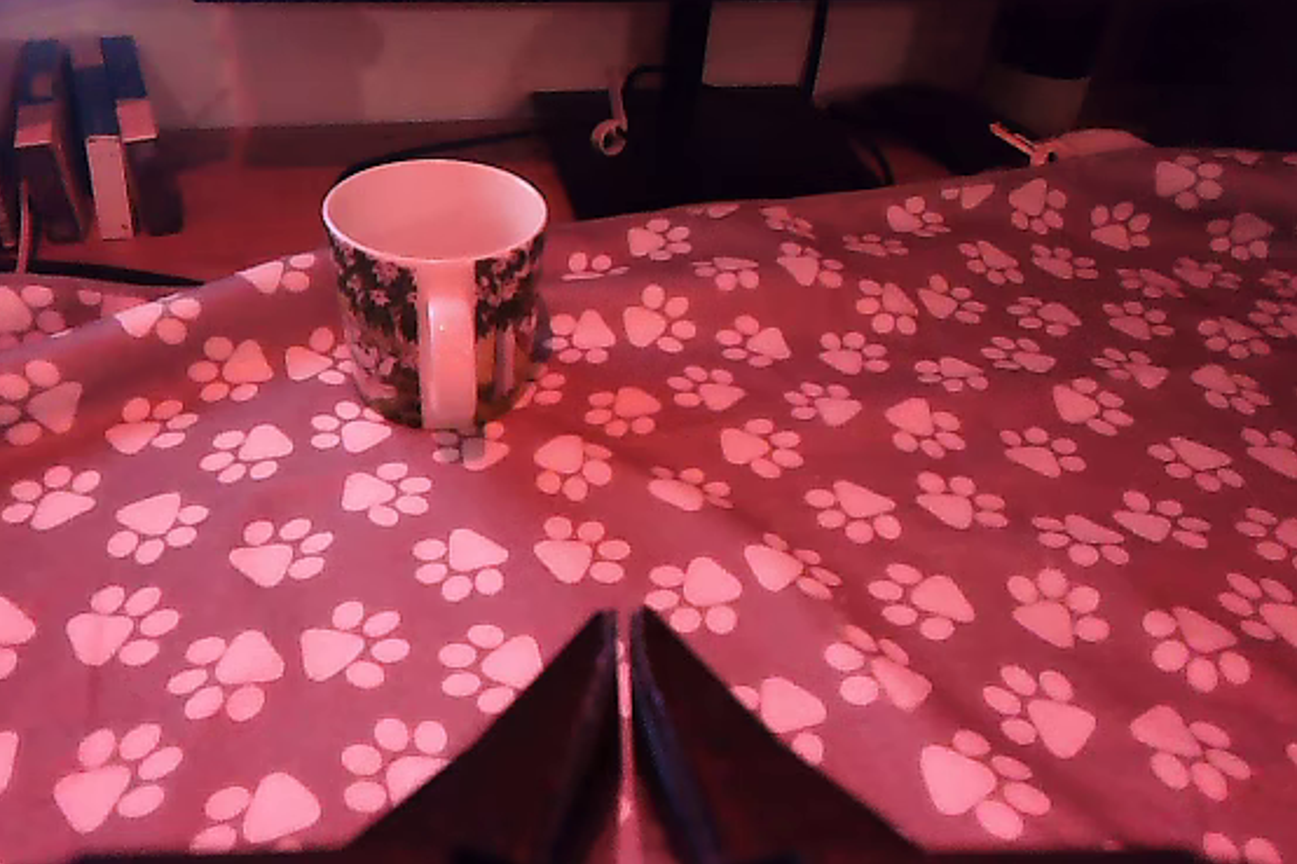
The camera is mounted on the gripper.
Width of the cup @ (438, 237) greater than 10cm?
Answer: No.
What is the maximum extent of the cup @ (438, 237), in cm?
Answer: 11cm or so.
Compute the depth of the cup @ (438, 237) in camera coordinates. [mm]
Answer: Maybe 434mm.
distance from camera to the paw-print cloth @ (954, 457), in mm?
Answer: Close to 413mm.
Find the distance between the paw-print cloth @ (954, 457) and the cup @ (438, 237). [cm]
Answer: My estimate is 22cm.
